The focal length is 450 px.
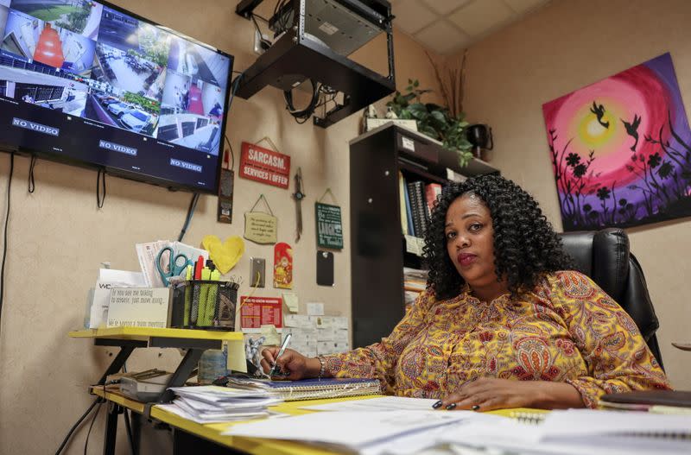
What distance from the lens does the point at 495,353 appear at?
1101 millimetres

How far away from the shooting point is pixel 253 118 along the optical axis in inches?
78.0

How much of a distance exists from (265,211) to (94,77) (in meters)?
0.79

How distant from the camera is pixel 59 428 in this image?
52.3 inches

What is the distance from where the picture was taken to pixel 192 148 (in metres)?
1.68

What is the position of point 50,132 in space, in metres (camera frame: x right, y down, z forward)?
(-0.90, -0.29, 1.37)

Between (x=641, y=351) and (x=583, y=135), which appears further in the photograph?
(x=583, y=135)

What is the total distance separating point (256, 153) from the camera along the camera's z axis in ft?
6.38

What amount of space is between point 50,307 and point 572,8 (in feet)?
9.67

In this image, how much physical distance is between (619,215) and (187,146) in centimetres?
201

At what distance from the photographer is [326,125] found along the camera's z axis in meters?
2.24

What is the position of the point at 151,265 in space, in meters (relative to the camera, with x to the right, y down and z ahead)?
(-0.53, 0.10, 1.24)

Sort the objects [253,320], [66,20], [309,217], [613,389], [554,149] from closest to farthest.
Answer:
[613,389] < [66,20] < [253,320] < [309,217] < [554,149]

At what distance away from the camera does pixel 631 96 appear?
7.37 ft

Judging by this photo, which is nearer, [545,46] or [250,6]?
[250,6]

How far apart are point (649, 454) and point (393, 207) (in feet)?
5.61

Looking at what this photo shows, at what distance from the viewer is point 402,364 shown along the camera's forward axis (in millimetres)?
1252

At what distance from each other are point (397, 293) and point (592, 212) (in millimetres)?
1148

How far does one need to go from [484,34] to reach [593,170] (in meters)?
1.24

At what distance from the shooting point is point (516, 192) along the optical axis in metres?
1.41

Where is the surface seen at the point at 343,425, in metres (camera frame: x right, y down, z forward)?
(0.00, 0.23, 0.51)

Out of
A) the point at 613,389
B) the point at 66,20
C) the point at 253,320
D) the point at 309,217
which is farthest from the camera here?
the point at 309,217

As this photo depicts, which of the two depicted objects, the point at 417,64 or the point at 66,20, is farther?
the point at 417,64
